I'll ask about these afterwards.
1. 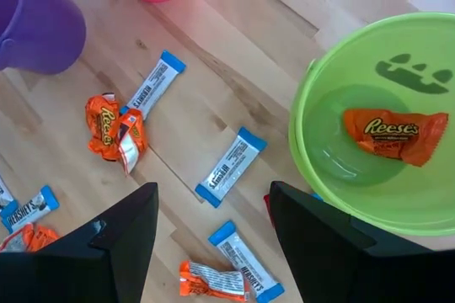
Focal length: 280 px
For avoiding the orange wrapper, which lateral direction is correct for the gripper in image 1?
left
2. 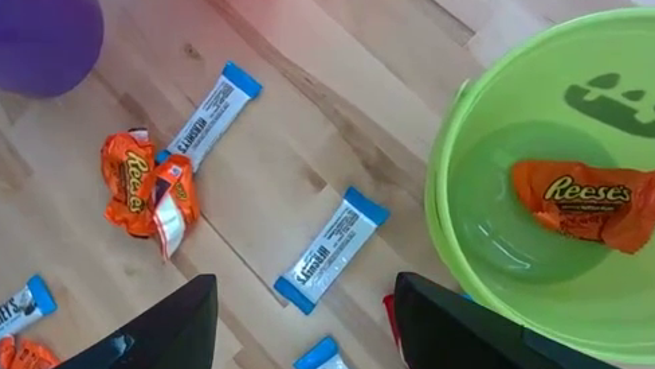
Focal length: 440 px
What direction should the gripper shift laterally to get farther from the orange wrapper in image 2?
left
